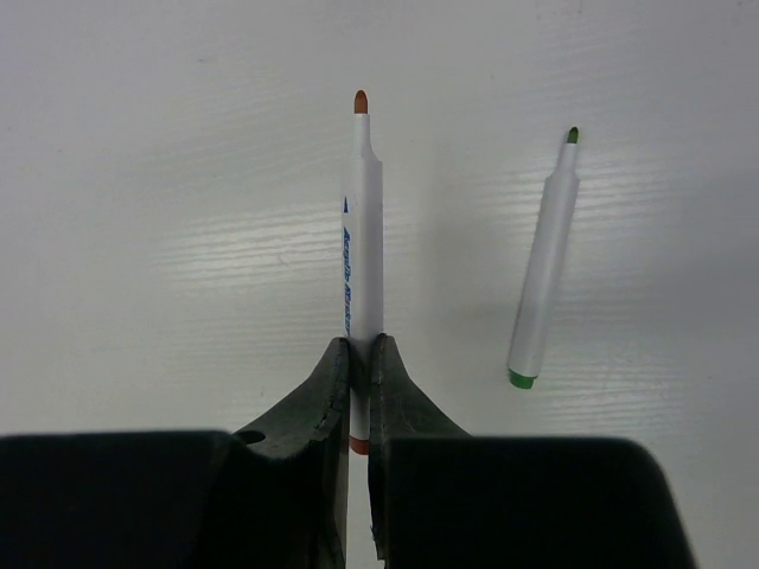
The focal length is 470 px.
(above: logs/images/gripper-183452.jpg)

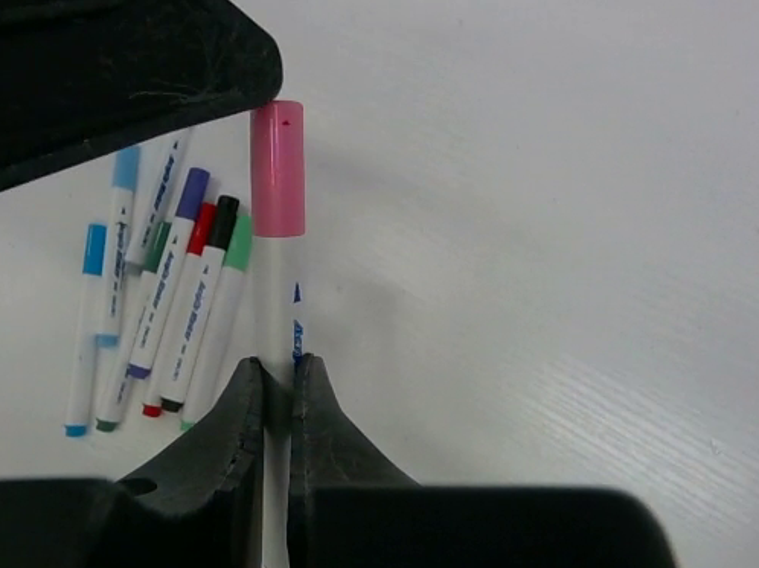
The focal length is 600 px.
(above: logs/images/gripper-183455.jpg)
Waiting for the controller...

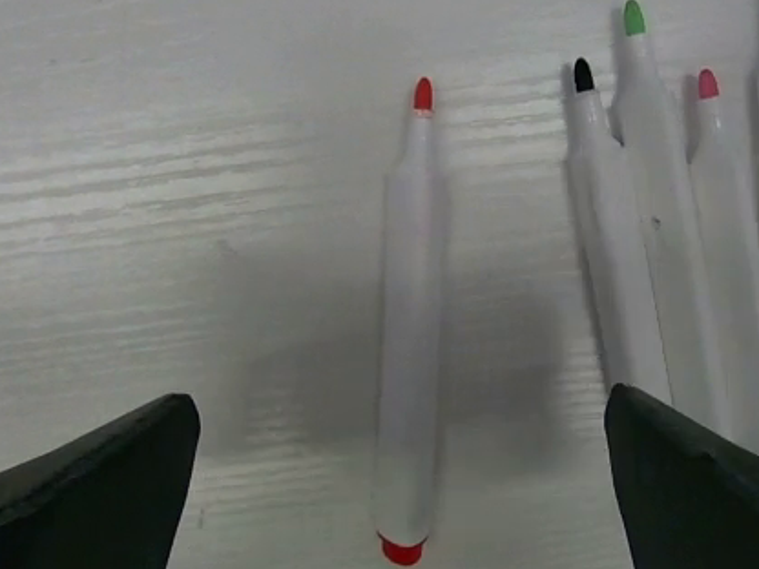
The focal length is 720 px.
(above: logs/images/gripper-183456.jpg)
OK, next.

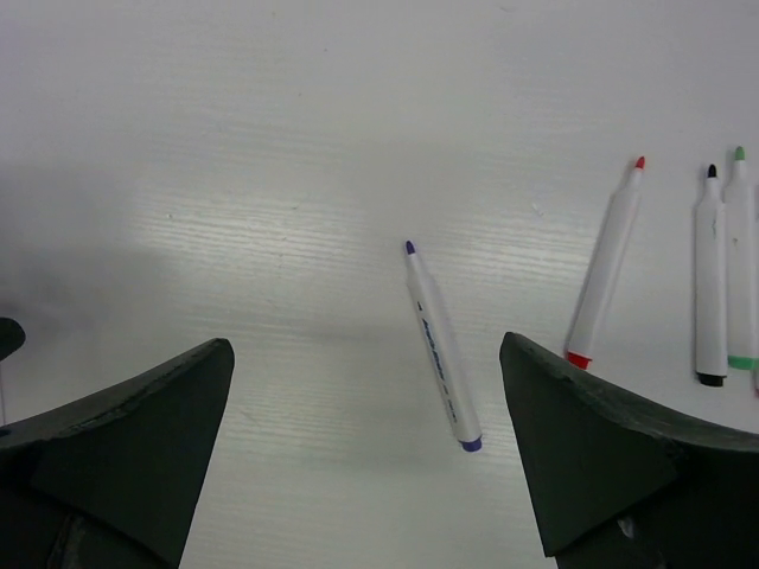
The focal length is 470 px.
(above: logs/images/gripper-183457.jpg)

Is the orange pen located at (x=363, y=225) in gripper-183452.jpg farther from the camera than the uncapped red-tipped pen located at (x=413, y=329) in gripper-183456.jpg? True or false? false
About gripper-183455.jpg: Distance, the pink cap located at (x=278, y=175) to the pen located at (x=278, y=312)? about 30 mm
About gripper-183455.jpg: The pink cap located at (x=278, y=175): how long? about 29 mm
